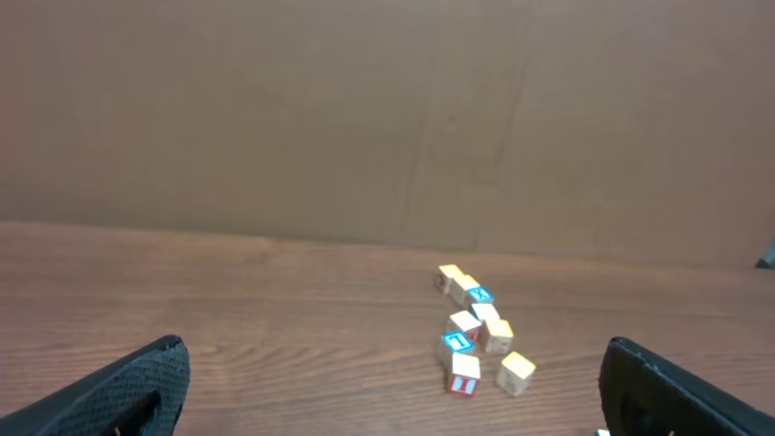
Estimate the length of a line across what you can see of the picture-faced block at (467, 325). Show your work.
Real span: about 4.0 cm
Edge pixels: (449, 318), (479, 330)
Apparent span = sqrt((479 - 449)^2 + (330 - 318)^2) = 32 px
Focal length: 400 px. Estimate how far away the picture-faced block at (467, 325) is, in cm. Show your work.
Depth = focal length * real span / apparent span = 400 * 4.0 / 32 = 50.0 cm
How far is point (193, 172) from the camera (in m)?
0.610
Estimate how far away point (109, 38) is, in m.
0.514
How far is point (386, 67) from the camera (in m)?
0.575
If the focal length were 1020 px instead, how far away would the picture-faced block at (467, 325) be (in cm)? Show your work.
Depth = focal length * real span / apparent span = 1020 * 4.0 / 32 = 127.5 cm
